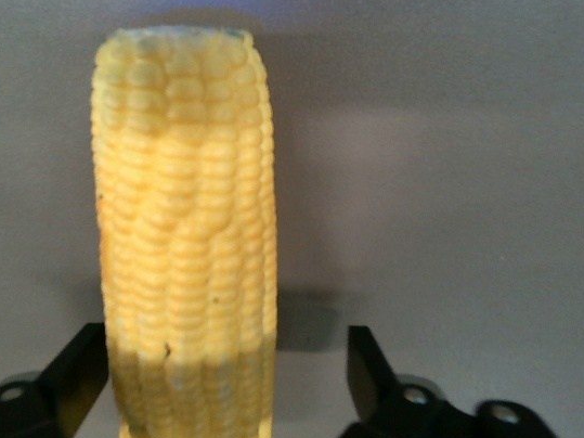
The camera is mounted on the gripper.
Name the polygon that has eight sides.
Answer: An octagon
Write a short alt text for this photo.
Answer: A yellow ear of corn stands between two black gripper fingers against a grey background.
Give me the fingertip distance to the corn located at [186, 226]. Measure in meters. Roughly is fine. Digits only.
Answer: 0.09
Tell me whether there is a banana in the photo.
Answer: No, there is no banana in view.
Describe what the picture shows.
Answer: A yellow corn cob with its top end cut flat appears upright in front of a plain grey surface, with a black gripper jaw on either side at the bottom of the view.
